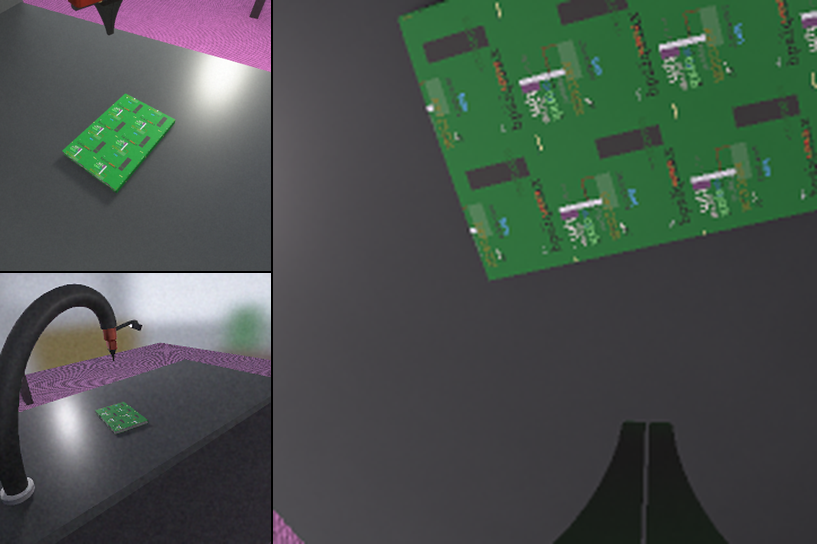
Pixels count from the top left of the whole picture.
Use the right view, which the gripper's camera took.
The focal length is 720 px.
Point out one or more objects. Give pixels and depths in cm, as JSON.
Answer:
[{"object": "book", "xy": [652, 92], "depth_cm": 35.2}]

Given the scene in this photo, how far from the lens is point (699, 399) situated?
455 millimetres

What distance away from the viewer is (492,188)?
0.389 meters

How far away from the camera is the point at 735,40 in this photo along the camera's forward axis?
1.095ft

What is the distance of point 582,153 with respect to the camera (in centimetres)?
37.3

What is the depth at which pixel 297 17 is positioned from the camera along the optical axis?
37.4cm

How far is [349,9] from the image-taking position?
36.8 centimetres
